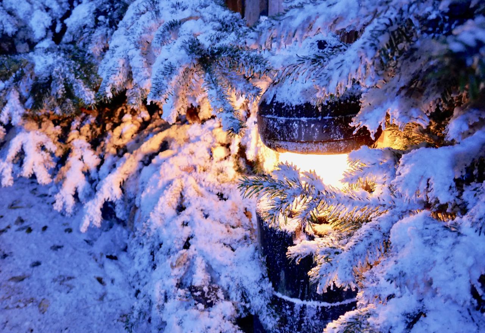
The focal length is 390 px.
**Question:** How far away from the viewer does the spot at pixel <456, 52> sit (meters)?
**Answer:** 0.345

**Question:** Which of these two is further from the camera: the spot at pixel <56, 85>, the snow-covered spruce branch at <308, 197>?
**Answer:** spot at pixel <56, 85>

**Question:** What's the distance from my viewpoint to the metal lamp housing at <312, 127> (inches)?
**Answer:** 25.3

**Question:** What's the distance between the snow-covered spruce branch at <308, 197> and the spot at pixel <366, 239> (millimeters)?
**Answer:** 99

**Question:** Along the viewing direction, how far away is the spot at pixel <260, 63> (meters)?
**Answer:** 0.649

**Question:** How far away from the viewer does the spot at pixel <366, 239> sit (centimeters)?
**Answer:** 52.4

